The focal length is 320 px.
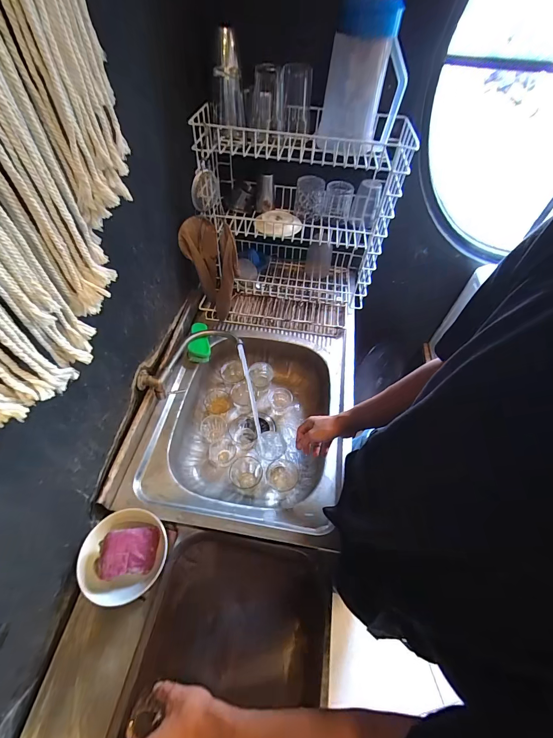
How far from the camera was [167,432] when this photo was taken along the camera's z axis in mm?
752

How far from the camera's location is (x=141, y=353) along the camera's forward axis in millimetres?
705

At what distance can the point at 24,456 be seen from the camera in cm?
41.5

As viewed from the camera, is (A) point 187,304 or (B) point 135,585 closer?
(B) point 135,585

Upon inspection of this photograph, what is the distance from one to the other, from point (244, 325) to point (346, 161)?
490mm

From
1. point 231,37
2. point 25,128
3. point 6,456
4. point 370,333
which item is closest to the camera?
point 25,128

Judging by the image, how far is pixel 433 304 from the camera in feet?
3.70

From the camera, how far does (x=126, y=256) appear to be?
60.5cm

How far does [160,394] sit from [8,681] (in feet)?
1.60

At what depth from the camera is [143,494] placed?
2.158 ft

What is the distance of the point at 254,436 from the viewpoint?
0.88 metres

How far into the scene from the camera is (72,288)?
38.2 cm

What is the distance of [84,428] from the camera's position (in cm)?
53.9

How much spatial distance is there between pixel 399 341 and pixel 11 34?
48.73 inches

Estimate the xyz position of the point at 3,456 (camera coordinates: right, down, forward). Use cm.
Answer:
(-33.0, 10.5, 38.2)

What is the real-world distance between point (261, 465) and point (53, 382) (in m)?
0.54

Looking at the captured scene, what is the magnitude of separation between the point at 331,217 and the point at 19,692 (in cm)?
118.3

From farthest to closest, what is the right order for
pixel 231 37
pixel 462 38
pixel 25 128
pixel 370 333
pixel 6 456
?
pixel 370 333, pixel 462 38, pixel 231 37, pixel 6 456, pixel 25 128

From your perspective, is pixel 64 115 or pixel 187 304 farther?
pixel 187 304

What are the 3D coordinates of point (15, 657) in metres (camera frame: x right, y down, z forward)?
(-0.377, 0.417, 0.457)

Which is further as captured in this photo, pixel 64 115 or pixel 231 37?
pixel 231 37

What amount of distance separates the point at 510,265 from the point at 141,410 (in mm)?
684

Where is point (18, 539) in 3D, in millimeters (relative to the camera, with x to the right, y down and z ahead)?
(-357, 236, 437)
